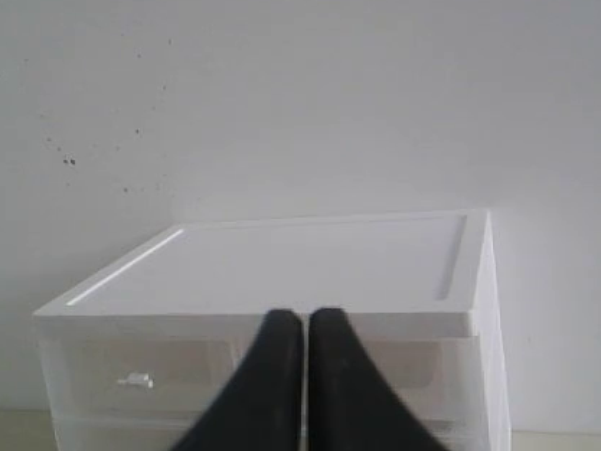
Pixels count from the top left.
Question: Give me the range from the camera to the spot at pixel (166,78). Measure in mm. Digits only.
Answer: 754

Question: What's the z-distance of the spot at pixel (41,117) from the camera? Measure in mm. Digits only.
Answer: 817

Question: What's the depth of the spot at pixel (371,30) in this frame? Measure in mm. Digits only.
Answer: 672

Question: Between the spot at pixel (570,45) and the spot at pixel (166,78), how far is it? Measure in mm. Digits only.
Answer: 406

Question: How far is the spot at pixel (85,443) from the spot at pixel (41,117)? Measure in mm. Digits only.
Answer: 382

